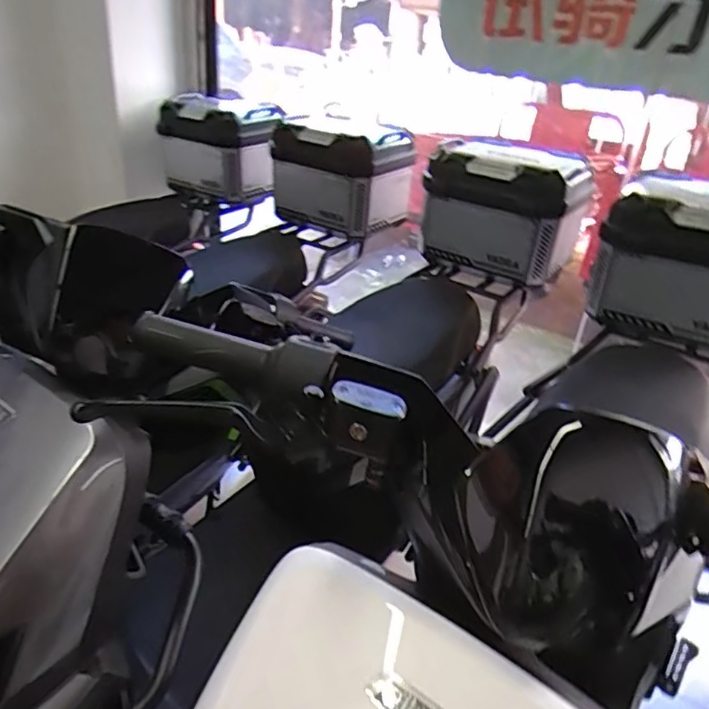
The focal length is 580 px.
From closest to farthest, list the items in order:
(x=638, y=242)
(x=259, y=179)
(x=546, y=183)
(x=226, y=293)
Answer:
(x=226, y=293) → (x=638, y=242) → (x=546, y=183) → (x=259, y=179)

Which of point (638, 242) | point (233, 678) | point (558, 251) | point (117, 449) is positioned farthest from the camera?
point (558, 251)

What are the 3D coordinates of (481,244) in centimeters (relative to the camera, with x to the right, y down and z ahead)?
(34.5, -29.7, 157.6)

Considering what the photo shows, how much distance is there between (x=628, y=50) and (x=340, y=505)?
1.419 meters

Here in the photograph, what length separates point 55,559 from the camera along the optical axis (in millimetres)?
740

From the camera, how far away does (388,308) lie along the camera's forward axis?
4.731ft

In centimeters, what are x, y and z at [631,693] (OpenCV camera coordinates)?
(50.6, 61.9, 106.5)

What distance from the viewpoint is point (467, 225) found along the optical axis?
1571mm

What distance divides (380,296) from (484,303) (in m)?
0.306

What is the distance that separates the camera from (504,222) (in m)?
1.526

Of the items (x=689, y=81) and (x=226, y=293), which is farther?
(x=689, y=81)

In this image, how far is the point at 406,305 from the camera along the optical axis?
1445mm

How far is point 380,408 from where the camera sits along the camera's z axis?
0.406 metres

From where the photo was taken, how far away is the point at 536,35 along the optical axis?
5.608 feet

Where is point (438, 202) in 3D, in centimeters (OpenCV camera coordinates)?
(22.7, -41.2, 158.0)

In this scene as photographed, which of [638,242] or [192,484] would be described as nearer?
[638,242]

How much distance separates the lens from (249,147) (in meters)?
2.148

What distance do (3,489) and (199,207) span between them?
1.474m

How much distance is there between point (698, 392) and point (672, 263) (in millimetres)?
323

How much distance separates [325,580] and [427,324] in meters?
1.001

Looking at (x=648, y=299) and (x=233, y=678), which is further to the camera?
(x=648, y=299)

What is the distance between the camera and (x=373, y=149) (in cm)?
181.0

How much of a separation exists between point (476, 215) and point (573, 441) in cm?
99.2
